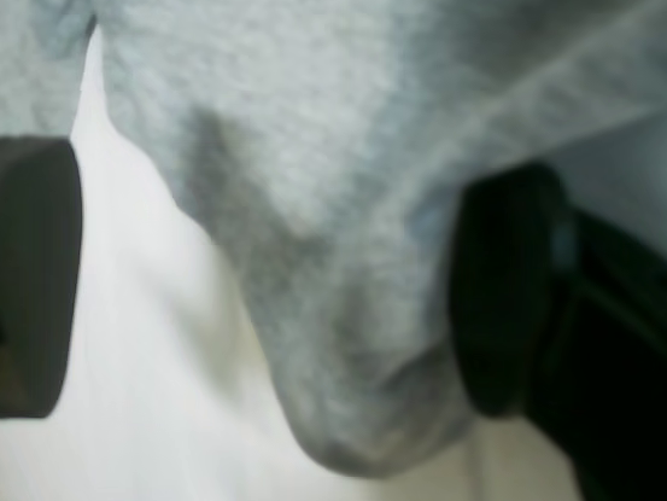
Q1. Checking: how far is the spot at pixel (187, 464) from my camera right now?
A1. 20.4 centimetres.

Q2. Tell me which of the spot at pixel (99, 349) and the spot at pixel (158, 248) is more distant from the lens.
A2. The spot at pixel (99, 349).

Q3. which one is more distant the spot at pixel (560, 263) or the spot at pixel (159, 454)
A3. The spot at pixel (159, 454).

